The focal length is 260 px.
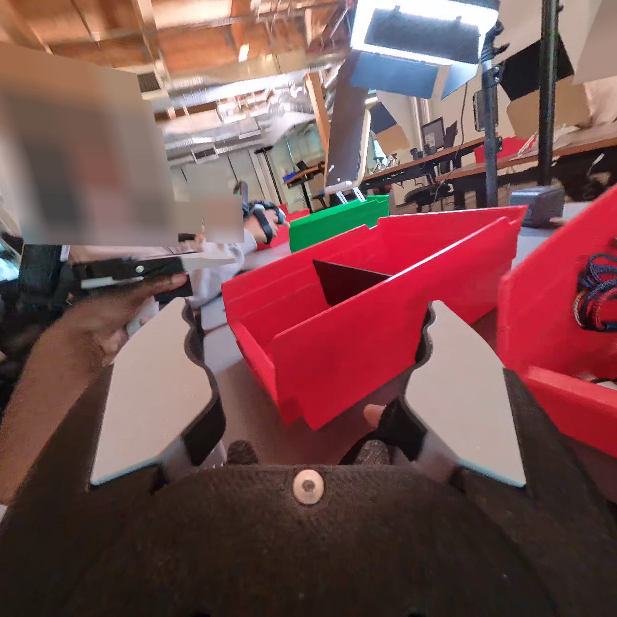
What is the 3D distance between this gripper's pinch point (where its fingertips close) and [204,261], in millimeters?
165

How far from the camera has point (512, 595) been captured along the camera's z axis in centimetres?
3.8

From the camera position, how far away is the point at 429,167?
217.5cm

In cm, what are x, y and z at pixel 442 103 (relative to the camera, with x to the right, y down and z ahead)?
(238.7, -365.4, 461.7)

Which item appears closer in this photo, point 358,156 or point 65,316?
point 65,316

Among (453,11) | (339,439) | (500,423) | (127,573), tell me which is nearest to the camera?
(127,573)

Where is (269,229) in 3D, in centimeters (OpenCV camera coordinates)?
(-11.9, -23.7, 78.0)

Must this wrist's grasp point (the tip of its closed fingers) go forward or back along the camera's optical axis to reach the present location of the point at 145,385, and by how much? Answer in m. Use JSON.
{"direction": "back", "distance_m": 0.070}

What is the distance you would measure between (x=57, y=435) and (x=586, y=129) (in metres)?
2.538

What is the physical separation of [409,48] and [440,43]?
61 mm

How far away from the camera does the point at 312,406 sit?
0.660 ft

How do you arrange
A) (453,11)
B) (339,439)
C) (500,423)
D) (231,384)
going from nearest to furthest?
(500,423), (339,439), (231,384), (453,11)

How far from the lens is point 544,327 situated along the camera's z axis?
170 millimetres

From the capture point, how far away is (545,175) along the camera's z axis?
1.183 m

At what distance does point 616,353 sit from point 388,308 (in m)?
0.177

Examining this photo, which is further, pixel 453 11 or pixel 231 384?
pixel 453 11

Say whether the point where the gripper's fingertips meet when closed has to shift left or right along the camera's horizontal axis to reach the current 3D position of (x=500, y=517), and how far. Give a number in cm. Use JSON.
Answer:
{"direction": "right", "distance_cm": 3.7}

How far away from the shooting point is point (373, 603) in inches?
1.47

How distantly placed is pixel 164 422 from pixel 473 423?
7.8 centimetres

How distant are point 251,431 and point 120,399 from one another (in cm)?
18.8

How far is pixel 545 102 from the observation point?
108.3cm

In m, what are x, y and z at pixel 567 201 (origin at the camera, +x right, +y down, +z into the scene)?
(1.619, -0.669, 1.615)

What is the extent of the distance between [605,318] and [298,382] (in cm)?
23.7

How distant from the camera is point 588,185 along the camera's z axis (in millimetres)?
1275

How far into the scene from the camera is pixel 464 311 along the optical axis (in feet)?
0.856

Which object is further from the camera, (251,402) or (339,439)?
(251,402)

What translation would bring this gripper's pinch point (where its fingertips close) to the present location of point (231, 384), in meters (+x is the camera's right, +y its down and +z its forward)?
(-0.092, 0.099, 0.168)
